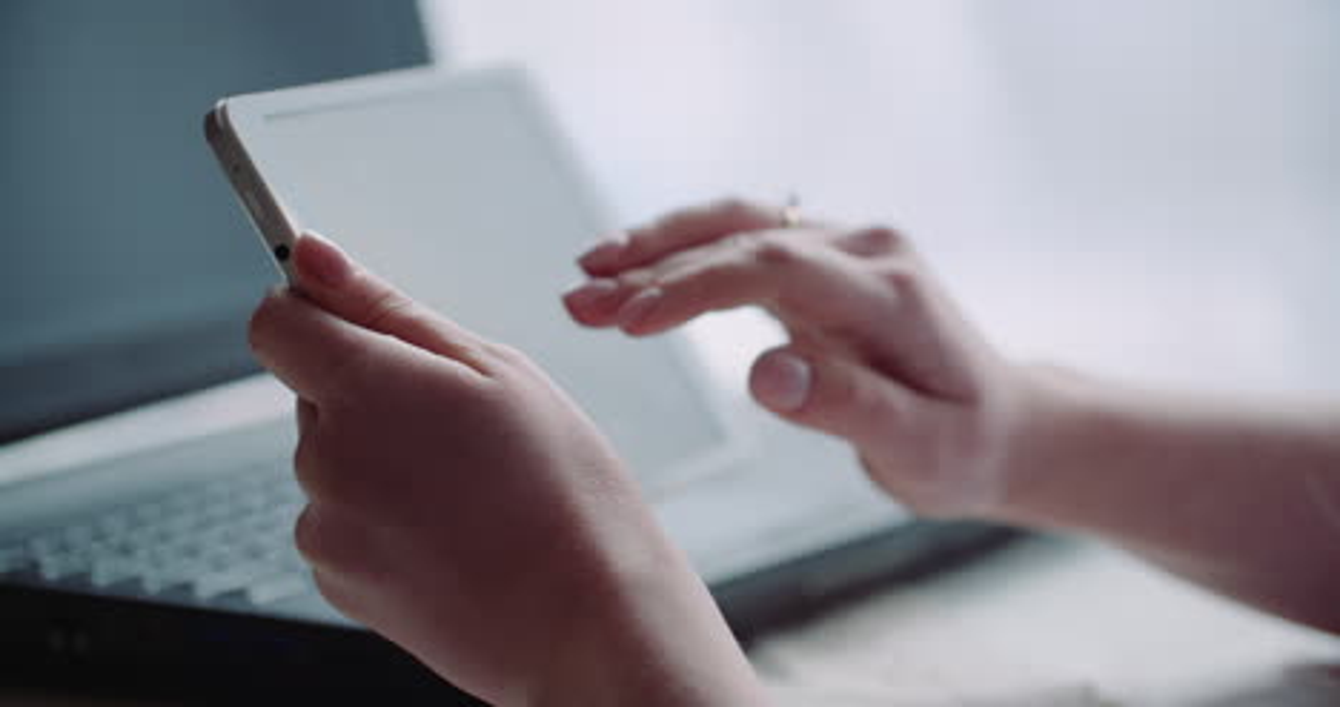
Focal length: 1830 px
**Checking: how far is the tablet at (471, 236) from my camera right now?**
roughly 637 mm

